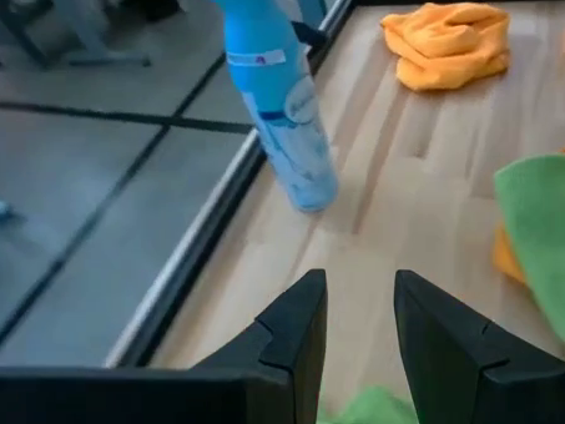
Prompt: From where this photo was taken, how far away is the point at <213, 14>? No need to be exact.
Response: 3.0 metres.

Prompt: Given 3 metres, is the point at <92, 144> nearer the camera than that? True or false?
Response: True.

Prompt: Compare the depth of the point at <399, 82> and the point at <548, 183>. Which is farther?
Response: The point at <399, 82>.

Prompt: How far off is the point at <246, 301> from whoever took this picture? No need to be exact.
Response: 0.4 metres.

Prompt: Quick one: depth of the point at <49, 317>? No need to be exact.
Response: 1.6 metres.

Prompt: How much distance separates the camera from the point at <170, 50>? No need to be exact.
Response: 2.8 metres.

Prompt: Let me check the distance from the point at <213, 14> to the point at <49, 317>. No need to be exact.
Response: 2.3 metres.

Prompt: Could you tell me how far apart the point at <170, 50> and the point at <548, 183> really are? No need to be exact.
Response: 2.9 metres.

